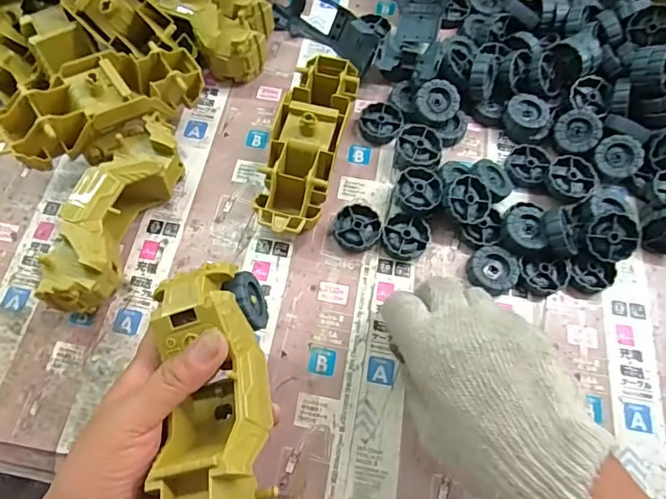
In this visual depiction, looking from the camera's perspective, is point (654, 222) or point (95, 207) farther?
point (654, 222)

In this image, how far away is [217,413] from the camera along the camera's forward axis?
0.956 ft

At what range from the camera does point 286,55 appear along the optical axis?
1.649 feet

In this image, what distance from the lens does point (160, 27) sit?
16.95 inches

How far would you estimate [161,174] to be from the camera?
38.5 centimetres

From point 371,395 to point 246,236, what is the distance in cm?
16.3

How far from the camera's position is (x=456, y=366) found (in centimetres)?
29.0

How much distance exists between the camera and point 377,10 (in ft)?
1.761

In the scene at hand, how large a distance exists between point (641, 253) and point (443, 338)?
0.810ft

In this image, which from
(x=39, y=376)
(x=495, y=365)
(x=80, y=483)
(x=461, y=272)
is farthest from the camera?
(x=461, y=272)

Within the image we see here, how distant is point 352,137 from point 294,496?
303 millimetres

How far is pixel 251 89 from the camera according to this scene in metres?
0.481

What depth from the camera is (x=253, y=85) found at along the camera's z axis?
0.483 m

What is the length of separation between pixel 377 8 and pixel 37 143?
0.368m

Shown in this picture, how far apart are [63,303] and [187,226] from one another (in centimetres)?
11.7

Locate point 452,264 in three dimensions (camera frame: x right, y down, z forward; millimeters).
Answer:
(98, 12, 419)

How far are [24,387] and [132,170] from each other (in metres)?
0.182

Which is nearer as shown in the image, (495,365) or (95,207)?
(495,365)

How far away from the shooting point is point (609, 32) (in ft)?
1.615

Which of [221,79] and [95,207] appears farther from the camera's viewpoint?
[221,79]

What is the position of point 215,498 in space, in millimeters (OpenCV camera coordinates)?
(-56, 118, 231)

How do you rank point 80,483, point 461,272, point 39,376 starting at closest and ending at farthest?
point 80,483 < point 39,376 < point 461,272

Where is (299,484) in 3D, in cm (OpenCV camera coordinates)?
(-2.4, 16.2, 34.1)
